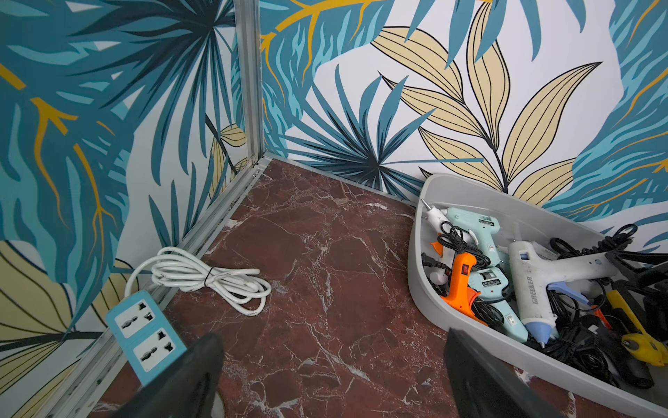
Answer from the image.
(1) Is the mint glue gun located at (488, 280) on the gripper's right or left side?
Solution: Right!
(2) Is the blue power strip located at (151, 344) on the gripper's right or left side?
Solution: Left!
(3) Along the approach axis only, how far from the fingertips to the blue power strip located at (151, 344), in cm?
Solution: 12.2 centimetres.
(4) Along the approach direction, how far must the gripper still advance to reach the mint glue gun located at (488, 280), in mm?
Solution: It's 244 millimetres.
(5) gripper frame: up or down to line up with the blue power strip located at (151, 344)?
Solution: It's down in the gripper's frame.
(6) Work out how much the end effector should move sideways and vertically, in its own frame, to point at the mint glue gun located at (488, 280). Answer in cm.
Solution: The gripper should go 26.8 centimetres to the right and 20.0 centimetres down.
